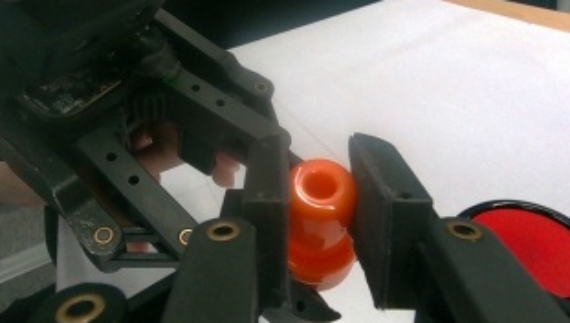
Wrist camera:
Which sits in front relative to the camera, the surface at (x=65, y=81) or the surface at (x=404, y=252)?

The surface at (x=404, y=252) is closest.

Which is nearest the camera out of the surface at (x=274, y=202) and the surface at (x=219, y=6)?

The surface at (x=274, y=202) is nearer.

How far does the surface at (x=510, y=61) lie from the point of view of this shot? Roughly is fine.

Estimated at 37 cm.

Depth comparison between the surface at (x=308, y=98) and the surface at (x=411, y=256): which is farther?

The surface at (x=308, y=98) is further away.

How far from the surface at (x=65, y=81) is the surface at (x=274, y=202)? Roughly is fine.

Around 8 cm, point to point.

Please give distance of the surface at (x=219, y=6) from the surface at (x=404, y=252). Roughly is fine.

67 cm

